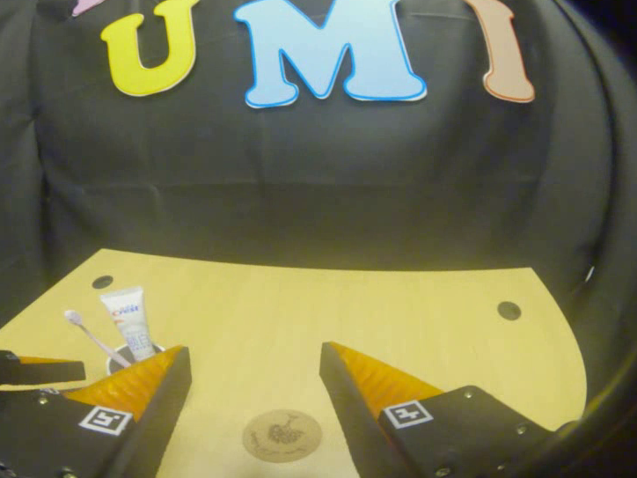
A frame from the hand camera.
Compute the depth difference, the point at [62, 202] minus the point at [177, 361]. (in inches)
Around 19.1 in, I think.
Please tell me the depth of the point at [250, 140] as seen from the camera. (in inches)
The point at [250, 140] sits about 21.4 in away.
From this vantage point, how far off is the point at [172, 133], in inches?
Approximately 21.8 in.
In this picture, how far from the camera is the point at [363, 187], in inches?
Roughly 21.5 in from the viewpoint.
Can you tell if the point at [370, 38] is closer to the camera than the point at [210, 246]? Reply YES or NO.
YES
